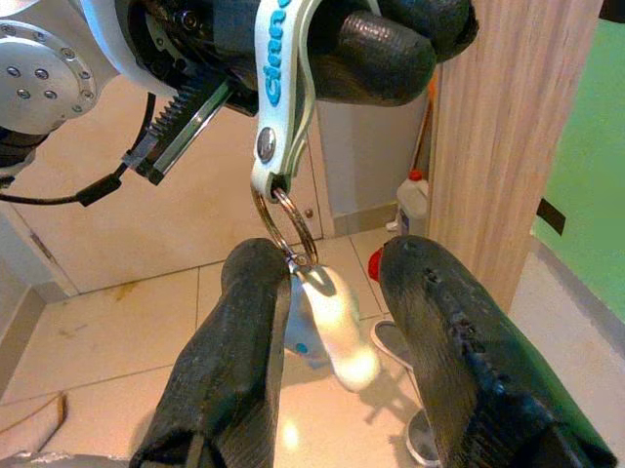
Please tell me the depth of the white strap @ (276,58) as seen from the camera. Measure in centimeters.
Approx. 8.8 cm.
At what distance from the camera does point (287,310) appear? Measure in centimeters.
Approx. 8.8 cm.
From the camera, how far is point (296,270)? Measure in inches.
Approx. 4.4 in.
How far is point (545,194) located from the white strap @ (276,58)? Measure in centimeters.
Approx. 32.3 cm.
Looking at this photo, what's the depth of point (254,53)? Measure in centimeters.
Approx. 9.7 cm.
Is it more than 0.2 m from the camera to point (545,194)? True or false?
True.
